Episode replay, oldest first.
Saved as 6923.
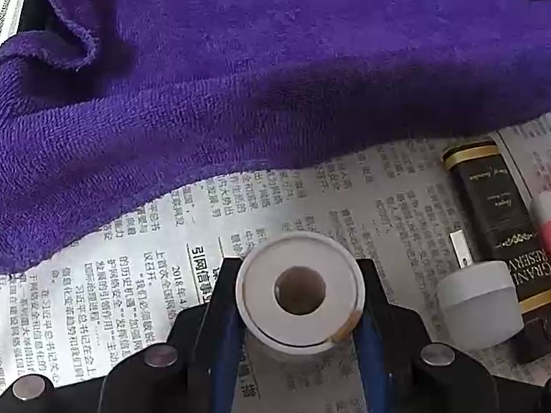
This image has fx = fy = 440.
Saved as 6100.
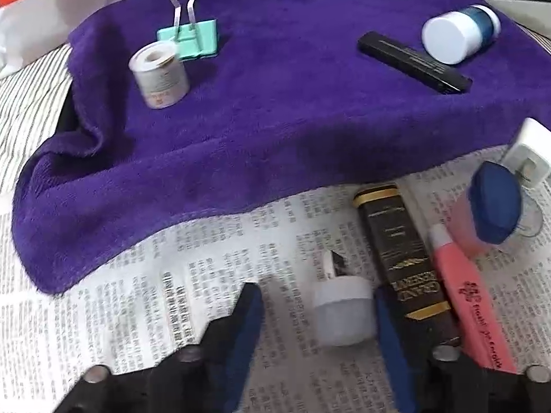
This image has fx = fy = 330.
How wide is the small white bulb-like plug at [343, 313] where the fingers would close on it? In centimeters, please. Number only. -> 2.3
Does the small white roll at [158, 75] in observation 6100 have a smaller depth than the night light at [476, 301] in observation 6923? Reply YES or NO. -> NO.
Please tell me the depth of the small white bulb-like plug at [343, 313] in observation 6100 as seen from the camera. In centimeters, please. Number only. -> 10.7
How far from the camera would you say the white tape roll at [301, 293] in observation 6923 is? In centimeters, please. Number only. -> 10.6
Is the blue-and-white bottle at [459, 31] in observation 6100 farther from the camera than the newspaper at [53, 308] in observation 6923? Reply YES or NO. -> YES.
